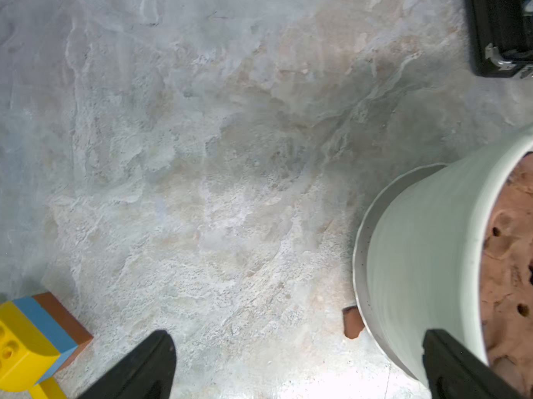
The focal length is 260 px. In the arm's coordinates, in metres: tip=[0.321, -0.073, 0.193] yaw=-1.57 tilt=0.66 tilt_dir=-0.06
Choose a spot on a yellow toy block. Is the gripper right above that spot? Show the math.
Yellow toy block: pixel (1, 356)
Going straight down, the gripper lands at: (290, 279)
Error right in the picture ≈ -0.220 m
Error up in the picture ≈ -0.044 m
Picture right, in the arm's axes = (cos(yaw), sin(yaw)) = (cos(-1.57), sin(-1.57)) = (0.001, -1.000)
Picture up, in the arm's axes = (-sin(yaw), cos(yaw)) = (1.000, 0.001)
Move = error right × picture right + error up × picture up = -0.220 × (0.001, -1.000) + (-0.044) × (1.000, 0.001) = (-0.044, 0.220) m
Goal = tip + move = (0.321, -0.073) + (-0.044, 0.220) = (0.277, 0.147) m
Length of the move = √((-0.044)² + 0.220²) = 0.224 m
Lined up (within 0.02 m)? 0.224 ≥ 0.02, so no
